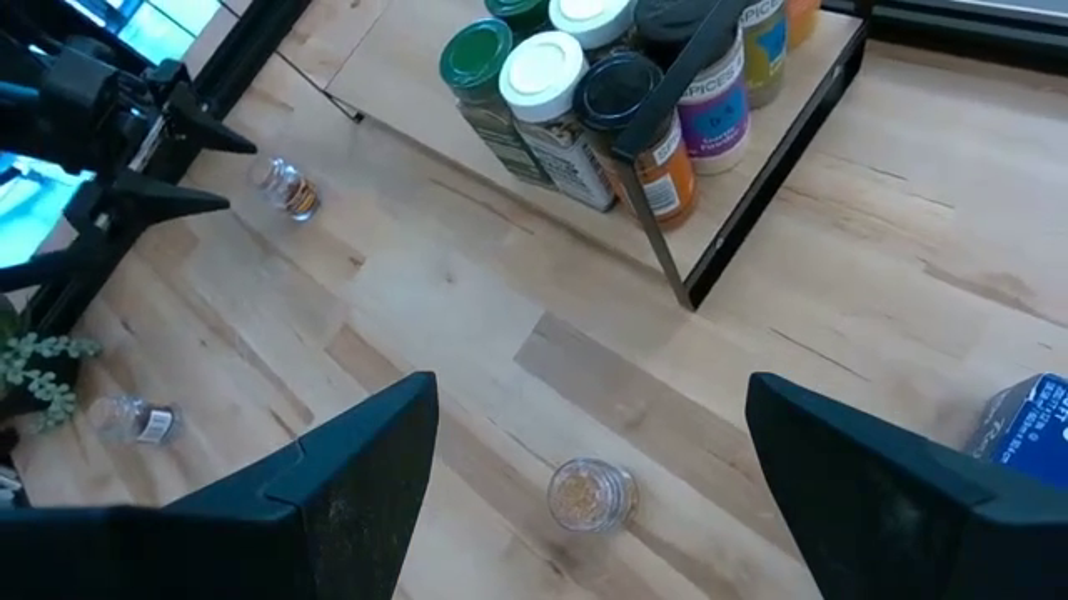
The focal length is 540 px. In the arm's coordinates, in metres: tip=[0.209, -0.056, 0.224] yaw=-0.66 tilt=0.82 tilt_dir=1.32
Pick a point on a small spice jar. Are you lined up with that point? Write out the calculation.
Small spice jar: at (591, 485)
Going straight down, the gripper lands at: (724, 474)
Gap right in the image: about -0.061 m
Gap up in the image: about -0.007 m
Image right, in the arm's axes = (cos(yaw), sin(yaw)) = (cos(-0.66), sin(-0.66)) = (0.790, -0.613)
Image up, in the arm's axes = (-sin(yaw), cos(yaw)) = (0.613, 0.790)
Move = gap right * image right + gap up * image up = -0.061 * (0.790, -0.613) + (-0.007) * (0.613, 0.790) = (-0.052, 0.032) m
New position = tip + move = (0.209, -0.056) + (-0.052, 0.032) = (0.157, -0.024) m
Distance to move = sqrt((-0.052)^2 + 0.032^2) = 0.061 m
Lined up (within 0.02 m)? 0.061 >= 0.02, so no
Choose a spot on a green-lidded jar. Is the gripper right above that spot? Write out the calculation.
Green-lidded jar: at (476, 50)
Going straight down, the gripper lands at: (724, 474)
Gap right in the image: about -0.086 m
Gap up in the image: about 0.209 m
Image right, in the arm's axes = (cos(yaw), sin(yaw)) = (cos(-0.66), sin(-0.66)) = (0.790, -0.613)
Image up, in the arm's axes = (-sin(yaw), cos(yaw)) = (0.613, 0.790)
Move = gap right * image right + gap up * image up = -0.086 * (0.790, -0.613) + 0.209 * (0.613, 0.790) = (0.060, 0.218) m
New position = tip + move = (0.209, -0.056) + (0.060, 0.218) = (0.269, 0.162) m
Distance to move = sqrt(0.060^2 + 0.218^2) = 0.226 m
Lined up (within 0.02 m)? 0.226 >= 0.02, so no
